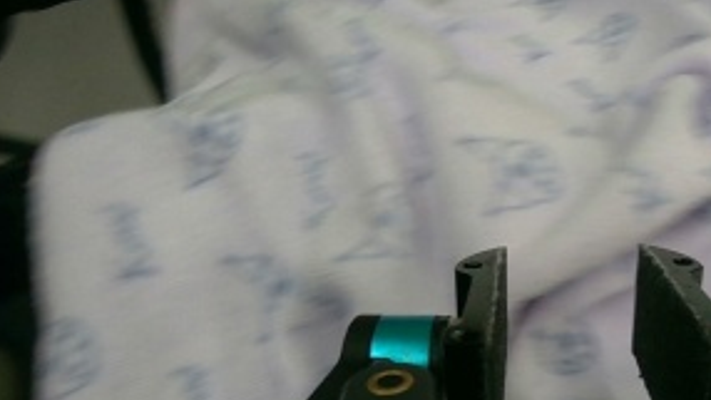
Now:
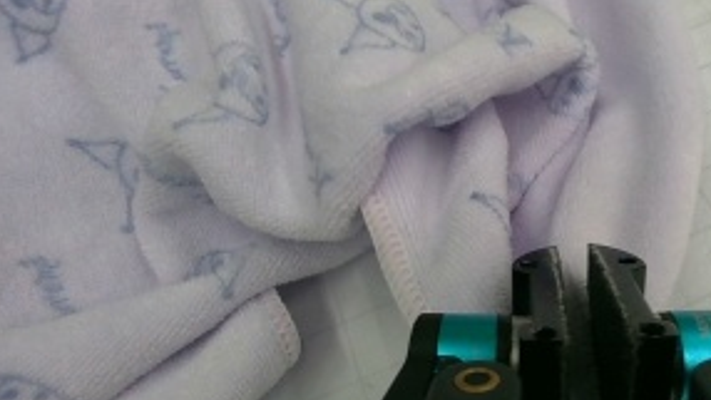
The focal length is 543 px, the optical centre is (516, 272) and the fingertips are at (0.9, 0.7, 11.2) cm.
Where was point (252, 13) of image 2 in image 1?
[397, 150]
